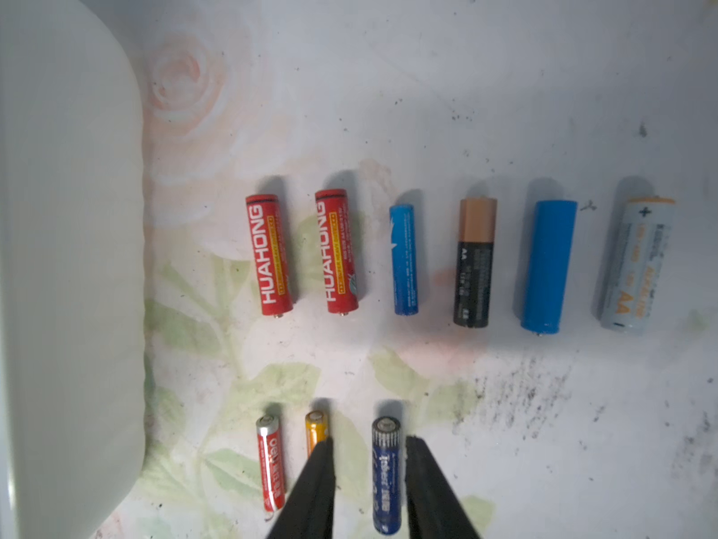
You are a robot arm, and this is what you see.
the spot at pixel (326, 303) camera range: 129 millimeters.
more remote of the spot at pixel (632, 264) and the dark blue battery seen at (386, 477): The dark blue battery seen at (386, 477).
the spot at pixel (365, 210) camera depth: 132 millimeters.
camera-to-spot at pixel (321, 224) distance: 123 millimeters.
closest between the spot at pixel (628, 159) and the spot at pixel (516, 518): The spot at pixel (628, 159).
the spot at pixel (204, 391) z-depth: 150 millimeters.
